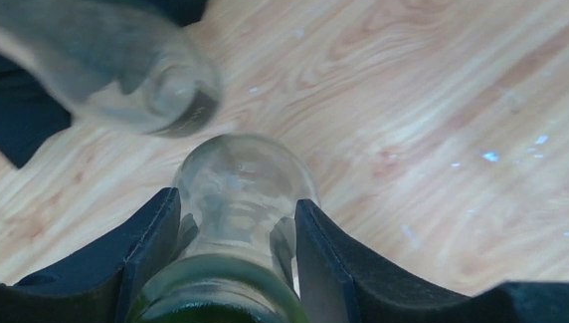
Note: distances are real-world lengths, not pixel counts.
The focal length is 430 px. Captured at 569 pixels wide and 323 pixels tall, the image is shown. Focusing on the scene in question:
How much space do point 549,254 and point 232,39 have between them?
32.4 centimetres

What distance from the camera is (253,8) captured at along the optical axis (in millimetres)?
386

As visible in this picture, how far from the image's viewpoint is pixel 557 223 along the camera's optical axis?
37.4 centimetres

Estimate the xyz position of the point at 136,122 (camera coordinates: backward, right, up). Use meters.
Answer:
(-0.261, -0.093, 0.025)

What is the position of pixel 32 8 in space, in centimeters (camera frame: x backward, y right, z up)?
(-14.9, -9.4, 5.7)

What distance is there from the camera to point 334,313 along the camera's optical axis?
0.287 feet

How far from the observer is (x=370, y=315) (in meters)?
0.065

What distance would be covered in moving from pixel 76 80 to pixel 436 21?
0.995 ft

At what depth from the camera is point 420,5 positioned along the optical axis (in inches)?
14.92

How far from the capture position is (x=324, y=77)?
383 mm

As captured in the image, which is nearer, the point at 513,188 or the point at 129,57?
the point at 129,57

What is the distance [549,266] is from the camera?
37.5 cm

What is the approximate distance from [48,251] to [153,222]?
355 millimetres

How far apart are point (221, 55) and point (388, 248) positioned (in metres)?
0.226

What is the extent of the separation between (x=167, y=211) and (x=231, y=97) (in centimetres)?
27.6

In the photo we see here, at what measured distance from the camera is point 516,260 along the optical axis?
376mm

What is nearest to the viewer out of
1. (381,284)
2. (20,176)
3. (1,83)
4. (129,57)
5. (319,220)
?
(381,284)

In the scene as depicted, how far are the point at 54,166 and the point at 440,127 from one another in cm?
35.7

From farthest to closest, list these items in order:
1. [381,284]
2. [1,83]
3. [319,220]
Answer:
[1,83], [319,220], [381,284]

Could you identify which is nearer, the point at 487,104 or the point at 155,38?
the point at 155,38

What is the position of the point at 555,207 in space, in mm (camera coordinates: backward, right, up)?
(-374, 220, -38)

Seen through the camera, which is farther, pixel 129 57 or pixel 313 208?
pixel 129 57

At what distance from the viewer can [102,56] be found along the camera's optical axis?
198 millimetres
